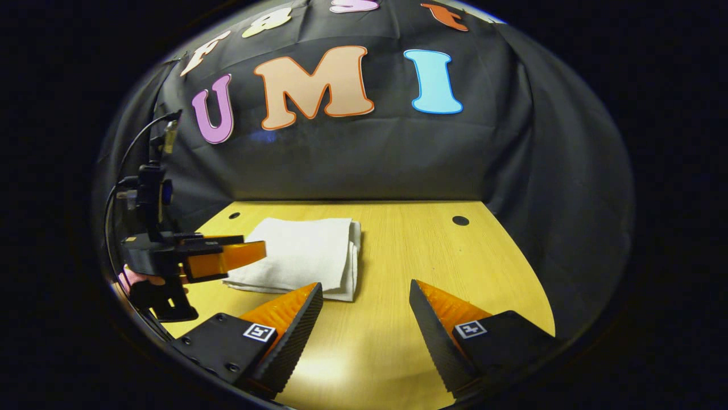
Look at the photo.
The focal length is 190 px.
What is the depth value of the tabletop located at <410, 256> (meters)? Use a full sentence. The camera is separated from the tabletop located at <410, 256> by 0.416 m.
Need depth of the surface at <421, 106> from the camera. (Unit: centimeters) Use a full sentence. The surface at <421, 106> appears at a camera distance of 44.9 cm.
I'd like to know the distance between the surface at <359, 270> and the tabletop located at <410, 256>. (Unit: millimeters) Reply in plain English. Straight-line distance, the surface at <359, 270> to the tabletop located at <410, 256>: 127 mm.
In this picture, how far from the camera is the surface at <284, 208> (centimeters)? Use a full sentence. In camera coordinates, the surface at <284, 208> has a depth of 67.0 cm.
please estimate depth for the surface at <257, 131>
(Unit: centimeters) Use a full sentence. The surface at <257, 131> lies at roughly 49.9 cm from the camera.
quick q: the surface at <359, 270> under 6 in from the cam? No.
